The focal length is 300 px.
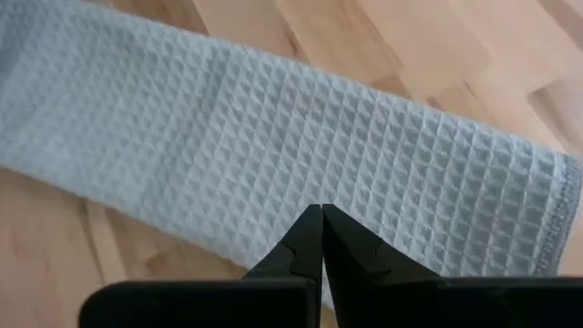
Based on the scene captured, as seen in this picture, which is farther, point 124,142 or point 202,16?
point 202,16

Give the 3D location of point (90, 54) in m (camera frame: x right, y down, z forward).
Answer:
(-0.115, -0.062, 0.161)

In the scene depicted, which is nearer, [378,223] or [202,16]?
[378,223]

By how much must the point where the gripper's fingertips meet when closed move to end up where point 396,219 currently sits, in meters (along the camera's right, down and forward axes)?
(0.034, 0.005, 0.028)

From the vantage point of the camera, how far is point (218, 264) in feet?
0.459

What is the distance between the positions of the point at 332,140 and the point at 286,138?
2.3 centimetres

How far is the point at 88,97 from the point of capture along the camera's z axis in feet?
0.517

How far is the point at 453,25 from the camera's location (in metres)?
0.170

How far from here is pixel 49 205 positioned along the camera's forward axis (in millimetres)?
150

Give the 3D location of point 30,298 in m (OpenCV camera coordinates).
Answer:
(-0.127, 0.062, 0.139)

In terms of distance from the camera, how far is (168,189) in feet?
0.476

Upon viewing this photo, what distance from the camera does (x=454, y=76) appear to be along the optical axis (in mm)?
160

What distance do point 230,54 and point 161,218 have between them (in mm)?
90

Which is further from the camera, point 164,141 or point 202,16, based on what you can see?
point 202,16

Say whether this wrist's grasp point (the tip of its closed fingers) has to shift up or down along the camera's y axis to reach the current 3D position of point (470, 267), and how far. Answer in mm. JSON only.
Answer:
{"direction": "down", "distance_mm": 26}

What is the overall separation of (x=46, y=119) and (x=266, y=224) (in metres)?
0.131

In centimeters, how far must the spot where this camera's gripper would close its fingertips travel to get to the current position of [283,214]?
3.6

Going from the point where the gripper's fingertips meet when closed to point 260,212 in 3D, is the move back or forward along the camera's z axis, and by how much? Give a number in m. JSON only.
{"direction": "forward", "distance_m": 0.032}

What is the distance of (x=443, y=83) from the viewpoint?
0.159m

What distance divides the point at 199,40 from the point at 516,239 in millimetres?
181

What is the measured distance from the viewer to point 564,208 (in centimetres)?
12.9

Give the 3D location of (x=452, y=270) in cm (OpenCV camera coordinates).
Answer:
(6.8, 4.6, 13.1)

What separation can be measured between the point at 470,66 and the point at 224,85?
0.133 meters

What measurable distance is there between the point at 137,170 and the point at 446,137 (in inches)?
6.00

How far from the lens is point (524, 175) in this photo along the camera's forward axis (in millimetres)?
133
